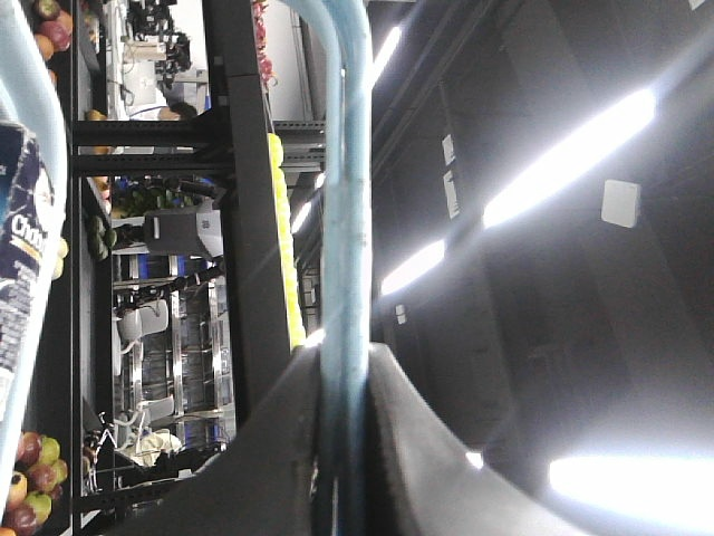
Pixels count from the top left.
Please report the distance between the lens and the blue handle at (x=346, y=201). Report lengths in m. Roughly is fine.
The blue handle at (x=346, y=201) sits about 0.12 meters away.
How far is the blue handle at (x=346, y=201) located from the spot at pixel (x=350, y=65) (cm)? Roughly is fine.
Best guess: 3 centimeters.
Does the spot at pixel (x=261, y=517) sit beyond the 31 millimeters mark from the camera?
Yes
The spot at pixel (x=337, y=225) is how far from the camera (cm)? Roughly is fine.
Close to 12 centimeters.
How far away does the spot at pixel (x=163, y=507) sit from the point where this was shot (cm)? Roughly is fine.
6 centimeters, roughly.
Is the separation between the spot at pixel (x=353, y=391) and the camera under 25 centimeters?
Yes
